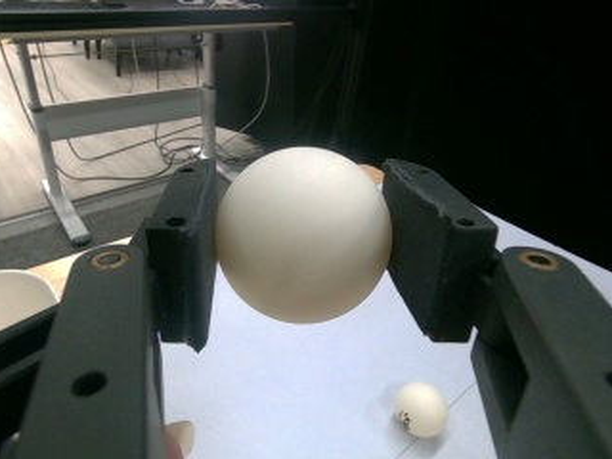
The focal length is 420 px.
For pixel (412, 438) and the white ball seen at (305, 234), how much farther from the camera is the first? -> ~9.4 inches
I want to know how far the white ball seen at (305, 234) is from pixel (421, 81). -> ~62.4 inches
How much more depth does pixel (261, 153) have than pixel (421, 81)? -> ~32.4 inches
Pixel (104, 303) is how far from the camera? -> ~2.5 inches
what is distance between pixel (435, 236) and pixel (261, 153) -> ~91.5 inches
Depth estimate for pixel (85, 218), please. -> ~65.2 inches
